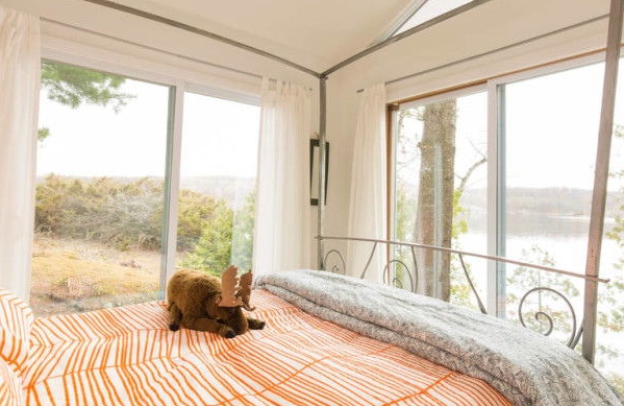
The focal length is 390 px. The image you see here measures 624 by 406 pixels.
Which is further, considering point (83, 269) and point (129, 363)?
point (83, 269)

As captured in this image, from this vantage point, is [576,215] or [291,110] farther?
[291,110]

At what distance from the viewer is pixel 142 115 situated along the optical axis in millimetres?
2621

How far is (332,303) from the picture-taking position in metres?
1.53

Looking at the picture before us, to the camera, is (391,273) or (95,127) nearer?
(95,127)

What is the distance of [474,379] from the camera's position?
995 mm

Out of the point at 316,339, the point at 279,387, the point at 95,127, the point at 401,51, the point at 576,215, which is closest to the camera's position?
the point at 279,387

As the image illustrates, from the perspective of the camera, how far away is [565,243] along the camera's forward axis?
2.08m

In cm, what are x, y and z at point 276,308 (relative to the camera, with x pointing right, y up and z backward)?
(-15, -45, -165)

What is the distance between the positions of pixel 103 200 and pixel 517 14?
271 cm

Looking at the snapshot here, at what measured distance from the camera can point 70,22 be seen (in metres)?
2.28

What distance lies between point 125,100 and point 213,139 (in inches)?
24.7

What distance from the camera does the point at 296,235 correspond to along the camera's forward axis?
10.1ft

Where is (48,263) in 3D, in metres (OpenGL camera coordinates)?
(-1.53, -0.35, -2.29)

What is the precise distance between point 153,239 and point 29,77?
1.14 metres

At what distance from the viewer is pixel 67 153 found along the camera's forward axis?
235 cm

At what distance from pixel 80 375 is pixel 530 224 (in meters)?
2.26

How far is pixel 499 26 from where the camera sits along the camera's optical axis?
2282 millimetres

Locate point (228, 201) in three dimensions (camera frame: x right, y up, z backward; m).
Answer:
(-0.63, 0.01, -2.98)

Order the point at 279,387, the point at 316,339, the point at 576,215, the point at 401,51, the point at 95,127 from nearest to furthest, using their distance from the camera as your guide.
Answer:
the point at 279,387, the point at 316,339, the point at 576,215, the point at 95,127, the point at 401,51

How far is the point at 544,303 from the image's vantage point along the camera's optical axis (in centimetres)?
214

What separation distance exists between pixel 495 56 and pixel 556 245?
1.15 m

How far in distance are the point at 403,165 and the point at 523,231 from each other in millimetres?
1031
